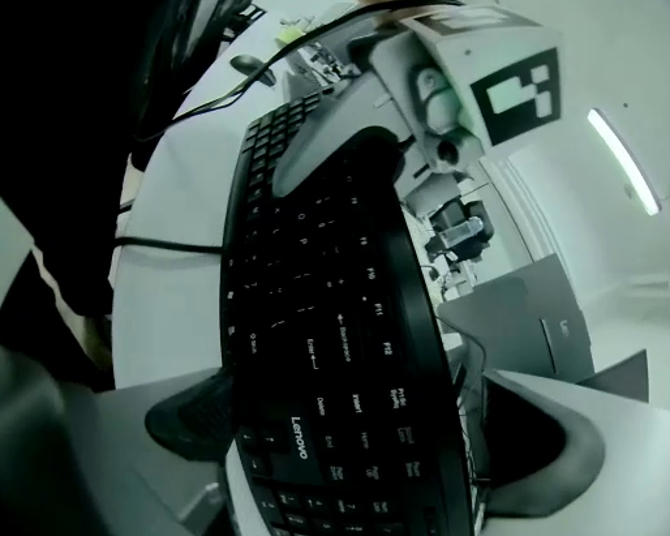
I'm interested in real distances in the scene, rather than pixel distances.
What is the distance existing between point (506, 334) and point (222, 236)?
0.574 meters

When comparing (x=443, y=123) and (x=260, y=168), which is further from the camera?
(x=260, y=168)

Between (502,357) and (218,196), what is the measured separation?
61.4 centimetres

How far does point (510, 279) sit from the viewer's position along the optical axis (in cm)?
37.0

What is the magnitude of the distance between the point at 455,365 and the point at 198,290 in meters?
0.499

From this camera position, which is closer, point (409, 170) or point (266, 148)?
point (409, 170)

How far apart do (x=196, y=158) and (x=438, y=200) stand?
0.805 m

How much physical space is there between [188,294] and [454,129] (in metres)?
0.226

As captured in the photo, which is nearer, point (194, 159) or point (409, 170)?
point (409, 170)

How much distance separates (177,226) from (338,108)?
15.0cm

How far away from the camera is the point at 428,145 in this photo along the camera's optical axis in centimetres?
12.3

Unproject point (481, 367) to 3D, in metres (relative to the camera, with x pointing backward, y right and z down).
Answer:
(-0.379, 0.359, 0.247)

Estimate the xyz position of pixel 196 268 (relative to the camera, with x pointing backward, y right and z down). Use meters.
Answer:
(-0.141, -0.110, -0.001)

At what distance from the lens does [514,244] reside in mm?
2484

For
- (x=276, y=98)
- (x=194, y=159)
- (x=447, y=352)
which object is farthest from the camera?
(x=447, y=352)

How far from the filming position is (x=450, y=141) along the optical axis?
4.33 inches

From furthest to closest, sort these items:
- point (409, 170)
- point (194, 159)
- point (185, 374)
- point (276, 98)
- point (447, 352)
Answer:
point (447, 352) → point (276, 98) → point (194, 159) → point (409, 170) → point (185, 374)

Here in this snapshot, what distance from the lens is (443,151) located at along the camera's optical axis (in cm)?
12.0

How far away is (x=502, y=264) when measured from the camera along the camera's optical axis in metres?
2.639

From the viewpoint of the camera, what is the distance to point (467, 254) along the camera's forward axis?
139.0 cm

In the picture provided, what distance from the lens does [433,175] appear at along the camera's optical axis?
55.8 centimetres

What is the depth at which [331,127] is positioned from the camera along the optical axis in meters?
0.116

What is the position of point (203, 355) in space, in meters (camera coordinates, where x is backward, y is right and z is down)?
(-0.121, -0.094, 0.061)
